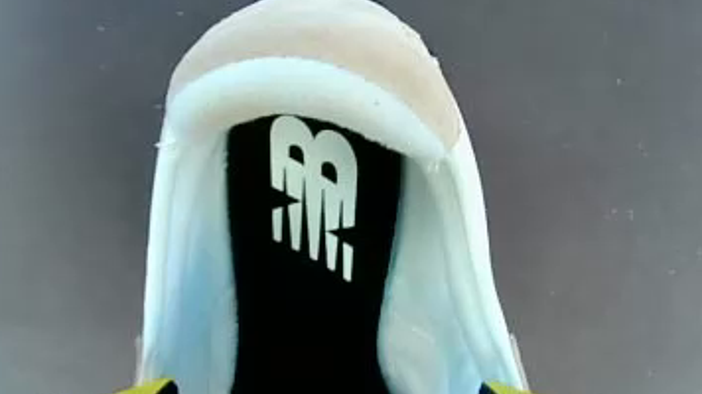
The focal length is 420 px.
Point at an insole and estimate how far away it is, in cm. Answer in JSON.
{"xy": [314, 190], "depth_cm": 14.1}
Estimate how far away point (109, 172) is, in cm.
18.3
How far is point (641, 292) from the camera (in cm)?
19.3
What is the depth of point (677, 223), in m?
0.180
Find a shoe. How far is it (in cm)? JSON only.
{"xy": [326, 328], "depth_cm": 15.4}
